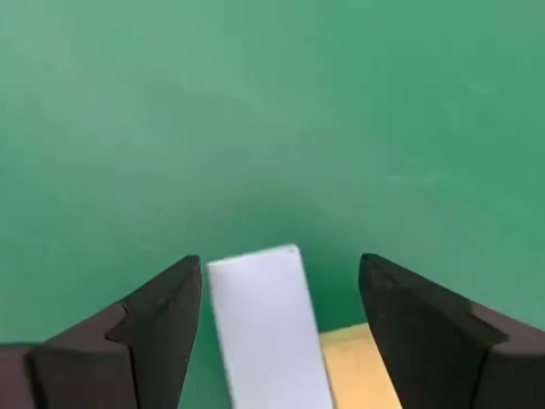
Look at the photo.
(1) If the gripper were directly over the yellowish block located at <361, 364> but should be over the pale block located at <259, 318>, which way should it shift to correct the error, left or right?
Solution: Left
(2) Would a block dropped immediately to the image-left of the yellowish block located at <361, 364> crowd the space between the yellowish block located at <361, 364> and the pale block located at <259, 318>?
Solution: Yes
